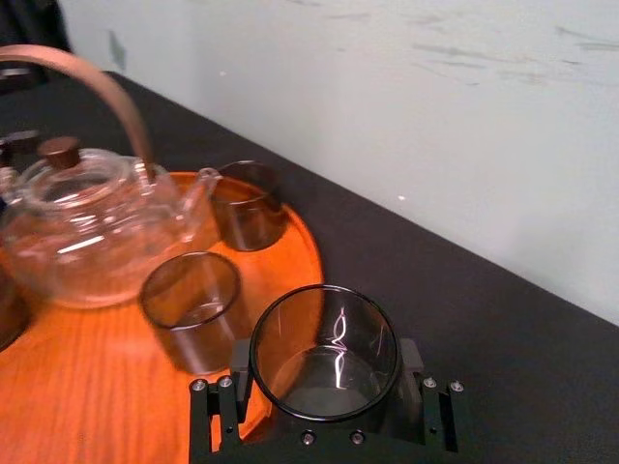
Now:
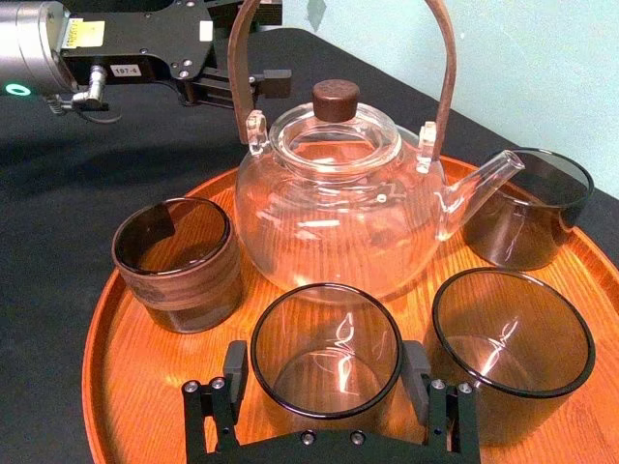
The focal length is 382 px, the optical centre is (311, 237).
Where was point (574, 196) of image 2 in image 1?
[274, 192]
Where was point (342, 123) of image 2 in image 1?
[74, 167]
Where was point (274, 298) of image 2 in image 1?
[57, 315]
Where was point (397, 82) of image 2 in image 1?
[193, 114]
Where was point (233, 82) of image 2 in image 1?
out of view
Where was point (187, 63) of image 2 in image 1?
out of view
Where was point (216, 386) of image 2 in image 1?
on the gripper
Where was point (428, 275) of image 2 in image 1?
hidden
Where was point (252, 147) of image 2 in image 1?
[8, 198]
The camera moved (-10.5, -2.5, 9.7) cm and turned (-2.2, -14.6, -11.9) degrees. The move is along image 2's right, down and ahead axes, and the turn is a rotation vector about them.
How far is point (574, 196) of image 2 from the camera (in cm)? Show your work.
Match in image 1: (274, 192)
Lens distortion: small
Corrected for the turn = (274, 192) rotated by (2.2, 14.6, 11.9) degrees = (383, 180)
Shift in x = 383 - 574 = -191 px
Pixels from centre = 383 - 311 = 72 px
Depth = (focal length * move right - pixels from centre * move ahead) / shift = (382 * (-10.5) - 72 * 9.7) / (-191) = (-4011 - 698.4) / (-191) = -4709.4 / (-191) = 24.7 cm
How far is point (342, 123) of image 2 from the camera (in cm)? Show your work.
Match in image 1: (74, 167)
Lens distortion: small
Corrected for the turn = (74, 167) rotated by (2.2, 14.6, 11.9) degrees = (209, 127)
Shift in x = 209 - 342 = -133 px
Pixels from centre = 209 - 311 = -102 px
Depth = (focal length * move right - pixels from centre * move ahead) / shift = (382 * (-10.5) - (-102) * 9.7) / (-133) = (-4011 - (-989.4)) / (-133) = -3021.6 / (-133) = 22.7 cm
